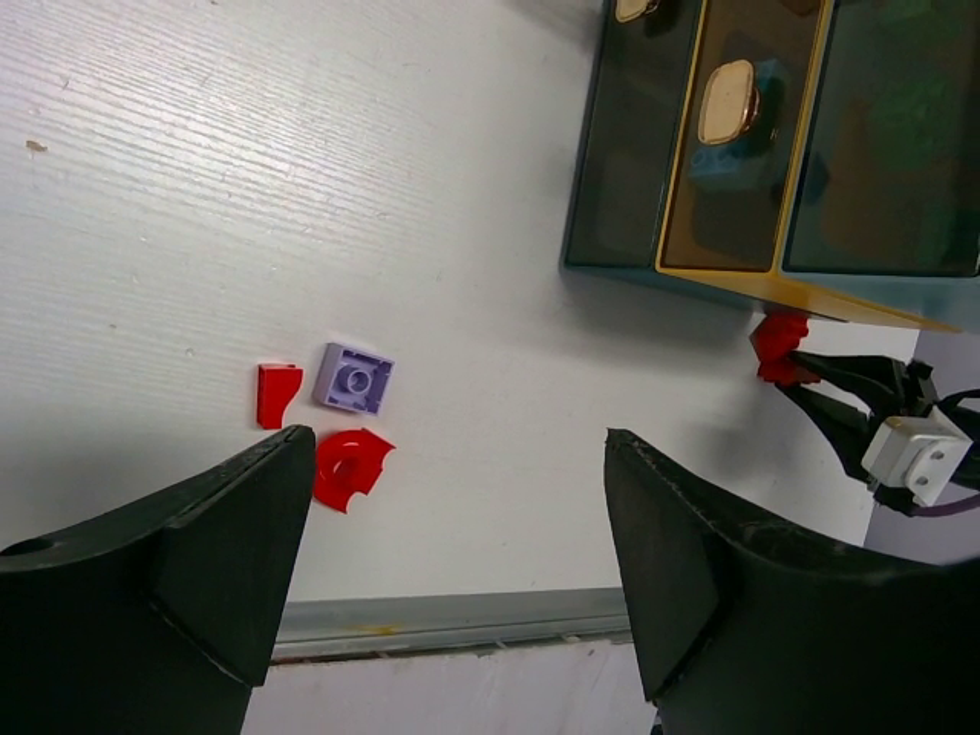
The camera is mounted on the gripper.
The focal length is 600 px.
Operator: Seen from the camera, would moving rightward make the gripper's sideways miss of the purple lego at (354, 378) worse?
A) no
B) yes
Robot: B)
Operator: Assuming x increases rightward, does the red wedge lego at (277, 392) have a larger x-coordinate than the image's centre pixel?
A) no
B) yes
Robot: A)
